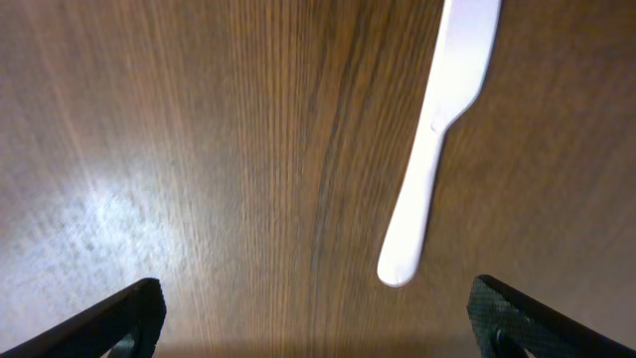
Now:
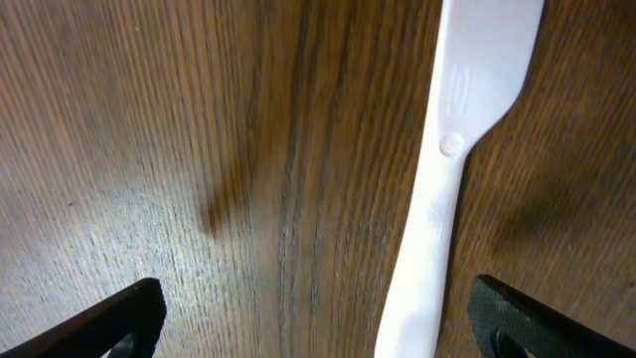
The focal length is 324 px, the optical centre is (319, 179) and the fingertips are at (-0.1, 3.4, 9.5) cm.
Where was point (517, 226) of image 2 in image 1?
[473, 176]
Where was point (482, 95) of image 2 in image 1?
[455, 96]
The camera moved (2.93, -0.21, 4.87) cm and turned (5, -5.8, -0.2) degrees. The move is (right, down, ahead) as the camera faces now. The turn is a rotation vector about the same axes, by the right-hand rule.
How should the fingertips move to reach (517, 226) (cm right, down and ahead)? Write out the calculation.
Match in image 1: (473, 176)
Lens distortion: small
Without the rotation = (473, 176) rotated by (-5, 5.8, 0.2) degrees = (516, 206)
Shift in y = 206 - 226 = -20 px
Pixels from centre = 206 - 179 = 27 px
Depth = (focal length * move down - pixels from centre * move ahead) / shift = (324 * (-0.21) - 27 * 4.87) / (-20) = (-68.04 - 131.49) / (-20) = -199.53 / (-20) = 10.0 cm
Right of the camera = (x - centre x) * depth / focal length = (517 - 319) * 10.0 / 324 = 6.1 cm
Down from the camera = (y - centre y) * depth / focal length = (226 - 179) * 10.0 / 324 = 1.5 cm
Offset = (right, down, depth) - fingertips = (6.1, 1.5, 10.0) - (-0.1, 3.4, 9.5) = (6.2, -1.9, 0.5) cm
Between the fingers? no
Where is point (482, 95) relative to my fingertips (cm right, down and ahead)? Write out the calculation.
Match in image 1: (455, 96)
Lens distortion: small
Without the rotation = (455, 96) rotated by (-5, 5.8, 0.2) degrees = (493, 123)
Shift in y = 123 - 95 = 28 px
Pixels from centre = 123 - 179 = -56 px
Depth = (focal length * move down - pixels from centre * move ahead) / shift = (324 * (-0.21) - (-56) * 4.87) / 28 = (-68.04 - (-272.72)) / 28 = 204.68 / 28 = 7.3 cm
Right of the camera = (x - centre x) * depth / focal length = (482 - 319) * 7.3 / 324 = 3.7 cm
Down from the camera = (y - centre y) * depth / focal length = (95 - 179) * 7.3 / 324 = -1.9 cm
Offset = (right, down, depth) - fingertips = (3.7, -1.9, 7.3) - (-0.1, 3.4, 9.5) = (3.8, -5.3, -2.2) cm
Between the fingers? no
